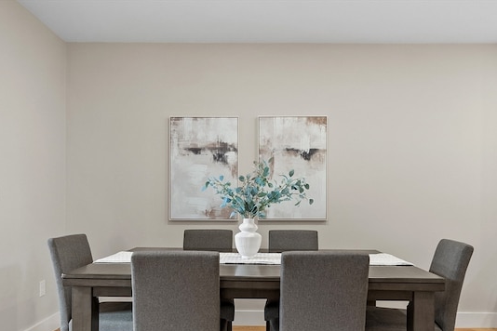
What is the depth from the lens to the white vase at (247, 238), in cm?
280.1
